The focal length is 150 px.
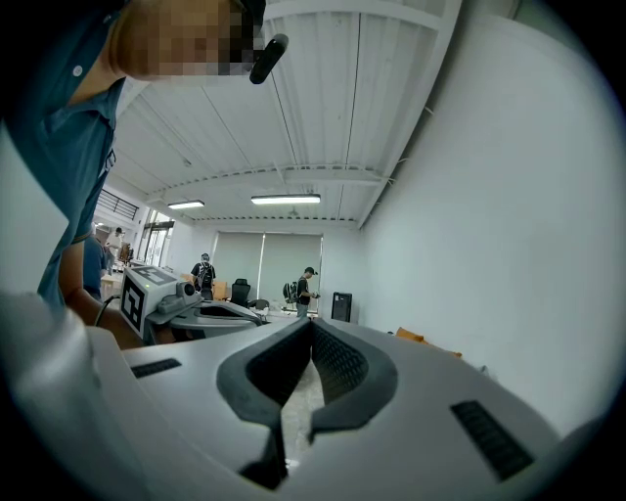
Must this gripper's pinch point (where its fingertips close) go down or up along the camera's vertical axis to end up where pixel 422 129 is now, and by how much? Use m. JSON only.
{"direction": "up", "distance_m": 1.179}

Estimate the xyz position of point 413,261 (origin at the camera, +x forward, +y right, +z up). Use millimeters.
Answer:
(1357, 1035, -158)

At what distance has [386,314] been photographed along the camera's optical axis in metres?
1.887

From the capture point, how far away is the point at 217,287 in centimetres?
364.1

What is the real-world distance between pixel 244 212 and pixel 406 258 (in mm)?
3827

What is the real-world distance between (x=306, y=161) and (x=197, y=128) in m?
1.505

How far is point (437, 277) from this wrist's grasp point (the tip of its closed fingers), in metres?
1.317

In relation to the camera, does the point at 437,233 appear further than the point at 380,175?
No

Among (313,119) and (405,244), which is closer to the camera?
(313,119)

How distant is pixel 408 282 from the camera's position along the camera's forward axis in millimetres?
1424

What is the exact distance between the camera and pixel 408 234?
58.45 inches

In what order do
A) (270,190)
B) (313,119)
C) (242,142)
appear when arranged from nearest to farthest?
(313,119)
(242,142)
(270,190)

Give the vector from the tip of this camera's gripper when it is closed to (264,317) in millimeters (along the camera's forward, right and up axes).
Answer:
(3075, -1138, -1617)

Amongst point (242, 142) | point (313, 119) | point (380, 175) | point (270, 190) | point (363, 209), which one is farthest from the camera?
point (363, 209)

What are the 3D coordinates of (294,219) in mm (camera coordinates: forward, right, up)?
(4028, -511, 744)

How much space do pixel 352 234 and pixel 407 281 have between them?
2450 mm

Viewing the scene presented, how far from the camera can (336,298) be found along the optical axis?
2.914m

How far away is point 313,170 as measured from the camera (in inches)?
80.14

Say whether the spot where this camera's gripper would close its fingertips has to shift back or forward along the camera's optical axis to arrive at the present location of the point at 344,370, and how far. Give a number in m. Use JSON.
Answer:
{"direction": "back", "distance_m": 0.036}

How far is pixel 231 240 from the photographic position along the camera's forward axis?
14.113 feet

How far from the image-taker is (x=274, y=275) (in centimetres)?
392.8

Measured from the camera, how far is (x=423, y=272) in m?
1.168

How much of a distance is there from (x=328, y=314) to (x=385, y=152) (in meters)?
3.450

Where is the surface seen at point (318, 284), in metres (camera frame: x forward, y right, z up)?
(3.674, 0.128, -0.959)

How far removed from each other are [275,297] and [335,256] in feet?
6.424

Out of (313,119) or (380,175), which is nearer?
(313,119)

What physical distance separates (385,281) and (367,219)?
5.836 ft
